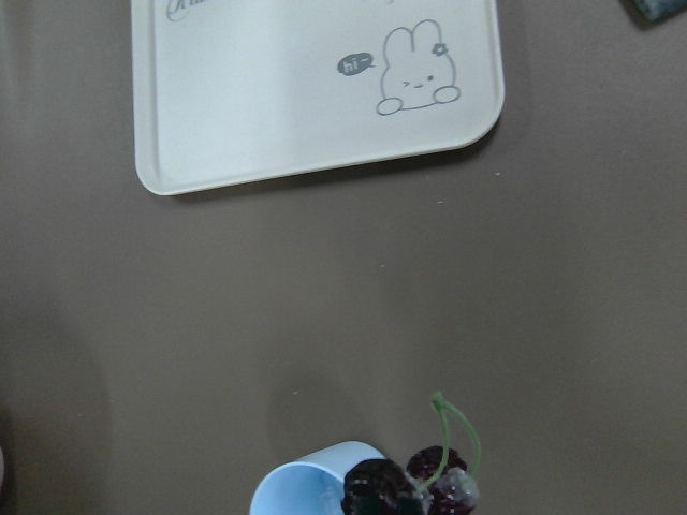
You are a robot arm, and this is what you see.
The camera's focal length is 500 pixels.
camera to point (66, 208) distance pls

18.8 inches from the camera.

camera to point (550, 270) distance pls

12.3 inches from the camera.

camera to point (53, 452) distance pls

18.3 inches from the camera.

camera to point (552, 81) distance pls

12.6 inches from the camera.

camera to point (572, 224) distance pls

12.2 inches from the camera.

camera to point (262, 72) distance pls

15.8 inches from the camera.

